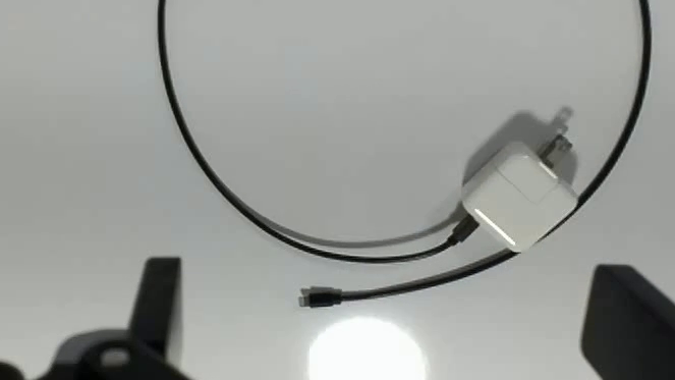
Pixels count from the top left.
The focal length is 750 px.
Q1. Please work out how wide the white plug block is. (Unit: mm) A rough figure will do.
A1. approximately 48 mm

Q2. Is the white plug block farther from the camera than the small dark connector at column 318, row 295, or is it the other way around?
A2. the small dark connector

